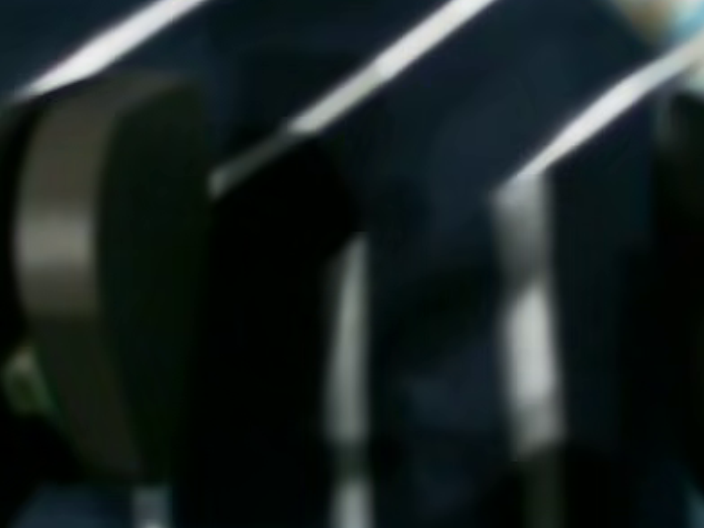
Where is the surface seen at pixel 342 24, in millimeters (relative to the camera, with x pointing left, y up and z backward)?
(1, 36, -143)

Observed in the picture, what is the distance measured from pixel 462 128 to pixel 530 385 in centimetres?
3.8

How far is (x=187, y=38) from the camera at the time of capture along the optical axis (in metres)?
0.144

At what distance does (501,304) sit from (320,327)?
0.025 meters

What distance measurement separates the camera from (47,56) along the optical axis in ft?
0.474

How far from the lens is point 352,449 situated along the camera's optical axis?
0.135 m

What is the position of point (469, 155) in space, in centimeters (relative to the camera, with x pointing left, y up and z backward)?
(-1.7, 1.6, -14.1)

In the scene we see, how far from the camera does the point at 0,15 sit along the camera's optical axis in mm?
145

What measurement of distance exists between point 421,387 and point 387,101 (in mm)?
41

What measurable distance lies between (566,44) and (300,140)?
4.2 cm

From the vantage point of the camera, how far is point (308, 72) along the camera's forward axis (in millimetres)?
144

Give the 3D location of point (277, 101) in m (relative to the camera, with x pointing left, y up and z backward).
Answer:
(0.011, 0.024, -0.144)

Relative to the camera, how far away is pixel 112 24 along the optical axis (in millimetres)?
144

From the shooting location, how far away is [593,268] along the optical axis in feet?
0.449

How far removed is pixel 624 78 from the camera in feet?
0.460

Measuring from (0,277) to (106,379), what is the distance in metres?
0.012

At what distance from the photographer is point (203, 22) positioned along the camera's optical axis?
0.473ft
